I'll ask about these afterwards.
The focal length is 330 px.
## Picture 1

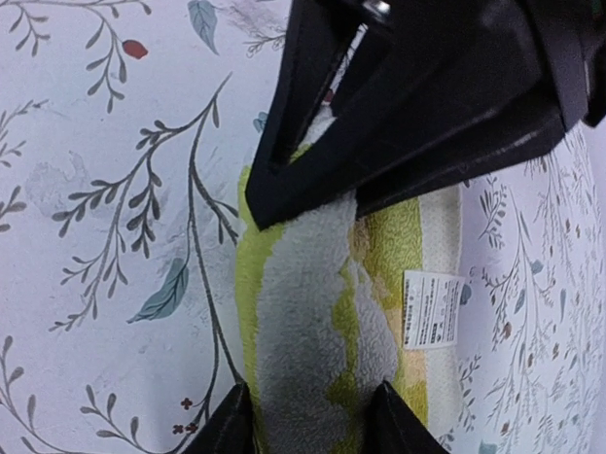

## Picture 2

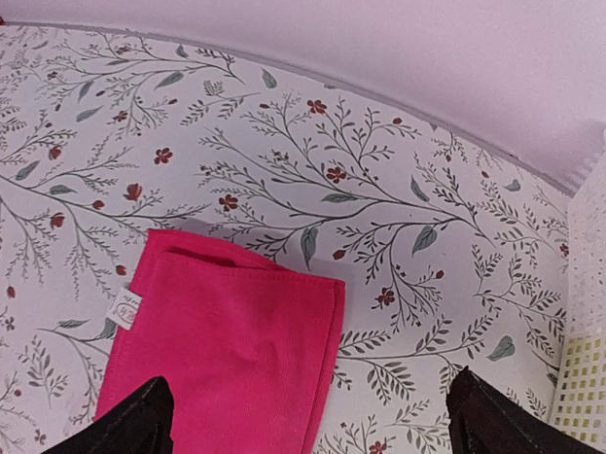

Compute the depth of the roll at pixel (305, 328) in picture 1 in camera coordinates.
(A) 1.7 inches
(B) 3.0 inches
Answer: (B)
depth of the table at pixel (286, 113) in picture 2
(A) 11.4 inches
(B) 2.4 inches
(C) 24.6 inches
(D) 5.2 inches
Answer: (A)
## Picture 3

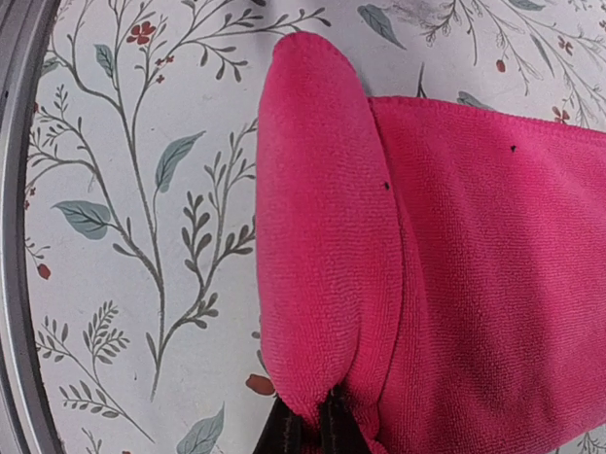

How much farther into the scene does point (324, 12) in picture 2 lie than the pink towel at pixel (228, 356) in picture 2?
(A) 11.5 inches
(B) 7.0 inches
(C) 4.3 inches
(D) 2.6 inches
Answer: (D)
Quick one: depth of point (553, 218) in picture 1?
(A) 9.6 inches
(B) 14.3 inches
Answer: (A)
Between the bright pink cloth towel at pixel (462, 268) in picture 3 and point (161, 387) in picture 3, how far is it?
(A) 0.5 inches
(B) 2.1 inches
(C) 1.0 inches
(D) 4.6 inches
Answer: (D)
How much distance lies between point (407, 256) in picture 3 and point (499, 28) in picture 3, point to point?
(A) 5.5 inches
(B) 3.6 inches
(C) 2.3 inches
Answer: (A)
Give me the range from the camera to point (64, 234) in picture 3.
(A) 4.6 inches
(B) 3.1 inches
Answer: (A)
